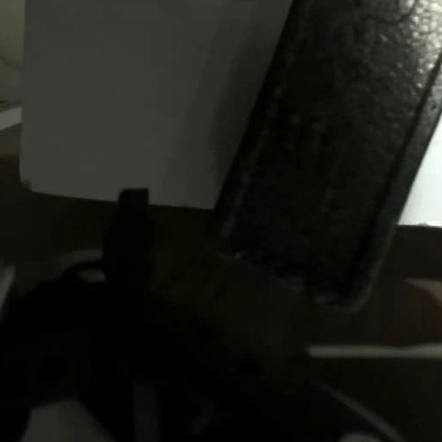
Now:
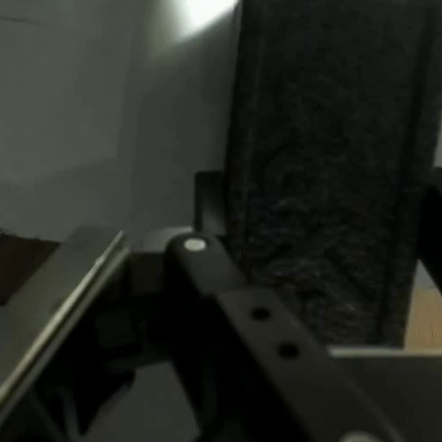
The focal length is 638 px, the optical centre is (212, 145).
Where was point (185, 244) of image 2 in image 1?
on the gripper
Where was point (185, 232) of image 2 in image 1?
on the gripper
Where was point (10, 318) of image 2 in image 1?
on the gripper
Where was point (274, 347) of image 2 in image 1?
on the gripper
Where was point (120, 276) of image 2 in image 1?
on the gripper
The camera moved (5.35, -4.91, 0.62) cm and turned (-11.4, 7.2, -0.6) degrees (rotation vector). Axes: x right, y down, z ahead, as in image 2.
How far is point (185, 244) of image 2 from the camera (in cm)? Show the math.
Same point in image 1: it moves with the camera, so can't triangulate
Depth by eye ≈ 12.3 cm
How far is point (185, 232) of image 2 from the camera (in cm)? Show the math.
Same point in image 1: it moves with the camera, so can't triangulate
Depth by eye ≈ 12.7 cm
